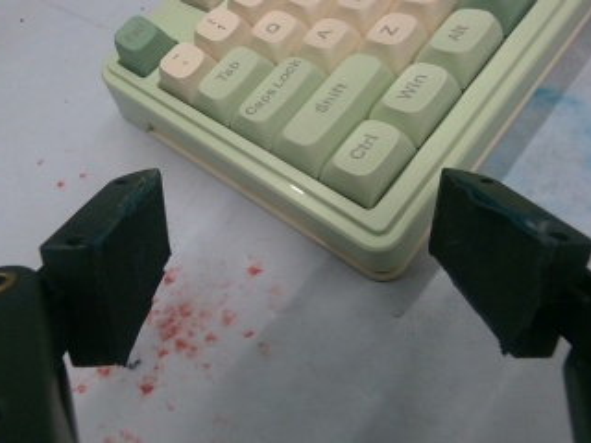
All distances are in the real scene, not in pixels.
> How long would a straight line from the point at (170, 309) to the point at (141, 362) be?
0.019 m.
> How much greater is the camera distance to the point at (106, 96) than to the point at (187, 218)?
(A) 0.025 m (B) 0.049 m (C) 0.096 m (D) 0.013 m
B
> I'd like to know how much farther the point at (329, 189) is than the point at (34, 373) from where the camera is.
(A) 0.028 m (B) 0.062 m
B
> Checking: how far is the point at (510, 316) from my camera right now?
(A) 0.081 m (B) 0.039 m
A
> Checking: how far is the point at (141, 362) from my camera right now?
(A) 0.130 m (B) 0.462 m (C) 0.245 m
A
